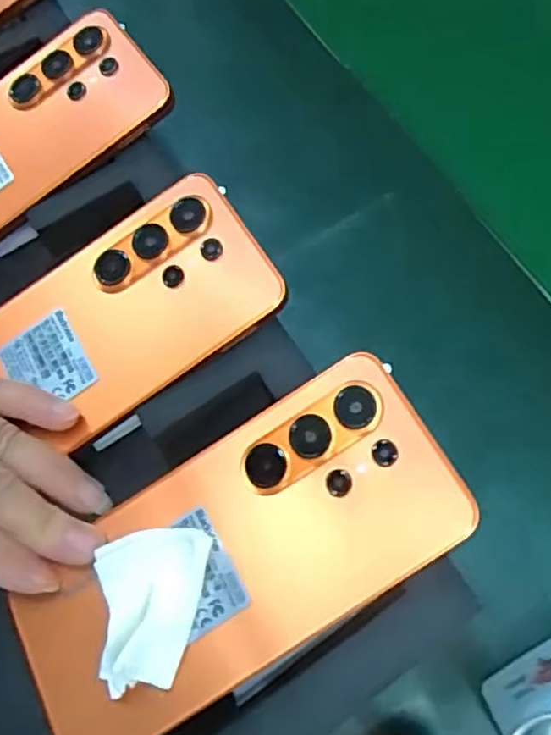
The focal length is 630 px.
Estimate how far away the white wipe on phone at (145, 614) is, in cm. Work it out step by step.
Edge pixels: (160, 528), (160, 690)
Real span across the line of sight ~ 5.8 cm
Apparent span = 690 - 528 = 162 px
Depth = focal length * real span / apparent span = 630 * 5.8 / 162 = 22.6 cm
